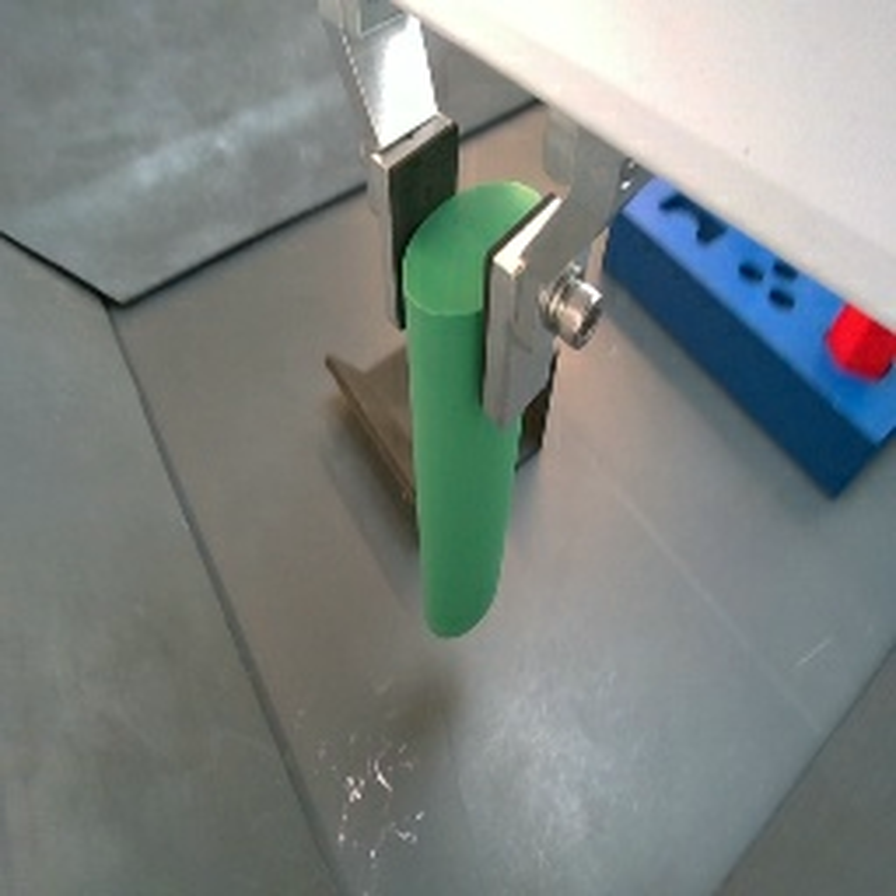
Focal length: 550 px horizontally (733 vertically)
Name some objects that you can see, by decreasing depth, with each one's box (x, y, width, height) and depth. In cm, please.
- blue block with holes: [606, 178, 290, 316]; 38.7 cm
- red peg: [826, 304, 70, 74]; 35.0 cm

